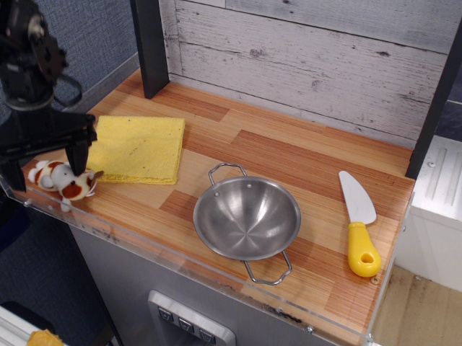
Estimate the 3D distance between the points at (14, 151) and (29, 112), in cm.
5.4
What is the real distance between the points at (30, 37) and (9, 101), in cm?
6.8
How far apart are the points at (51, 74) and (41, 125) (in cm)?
5.3
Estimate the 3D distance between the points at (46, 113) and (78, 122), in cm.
3.7
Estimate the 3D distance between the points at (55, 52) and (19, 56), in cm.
2.6
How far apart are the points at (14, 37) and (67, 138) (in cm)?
13.7
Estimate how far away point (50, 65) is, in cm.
34.3
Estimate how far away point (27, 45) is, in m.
0.31
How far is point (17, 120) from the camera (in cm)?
36.6
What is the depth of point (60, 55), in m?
0.36
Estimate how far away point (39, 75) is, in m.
0.34
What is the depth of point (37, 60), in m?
0.32
